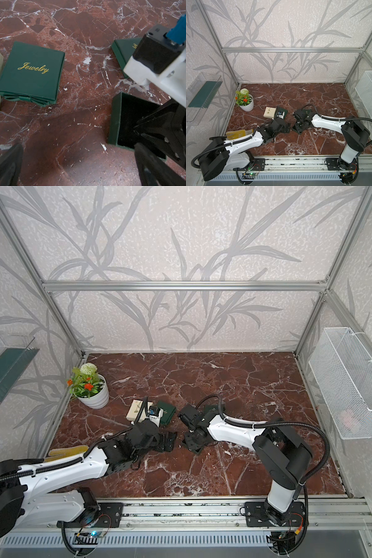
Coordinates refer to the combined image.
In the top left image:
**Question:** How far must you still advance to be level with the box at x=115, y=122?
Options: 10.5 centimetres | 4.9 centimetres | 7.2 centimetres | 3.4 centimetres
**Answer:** 7.2 centimetres

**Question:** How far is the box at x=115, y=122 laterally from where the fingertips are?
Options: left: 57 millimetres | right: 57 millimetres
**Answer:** right: 57 millimetres

